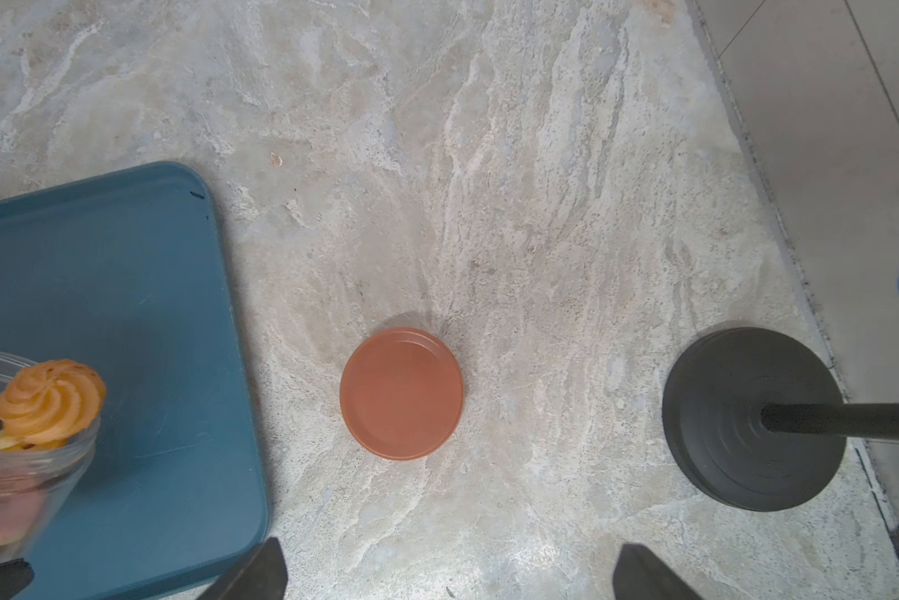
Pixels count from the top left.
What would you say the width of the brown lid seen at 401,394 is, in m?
0.082
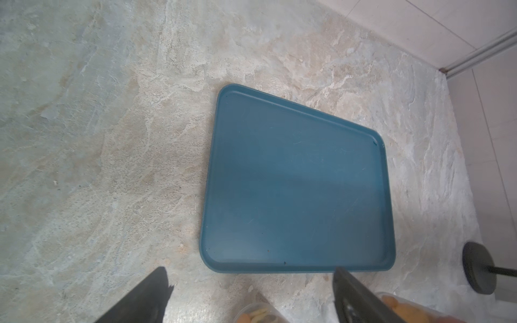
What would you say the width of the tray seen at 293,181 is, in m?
0.268
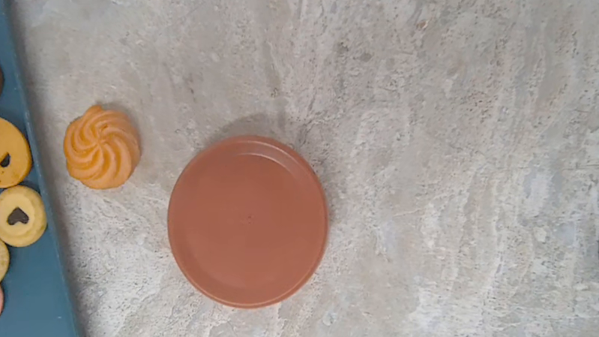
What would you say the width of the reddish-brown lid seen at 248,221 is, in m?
0.082
